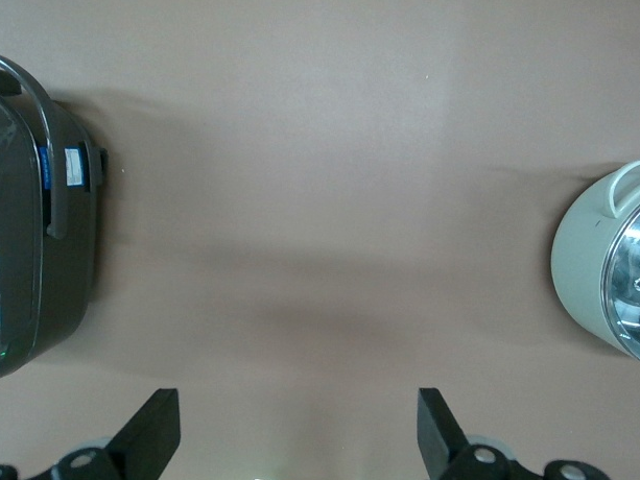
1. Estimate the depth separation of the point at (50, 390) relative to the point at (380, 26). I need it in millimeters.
124 mm
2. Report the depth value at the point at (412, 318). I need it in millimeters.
592 mm
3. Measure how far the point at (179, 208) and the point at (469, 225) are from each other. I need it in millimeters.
413 mm
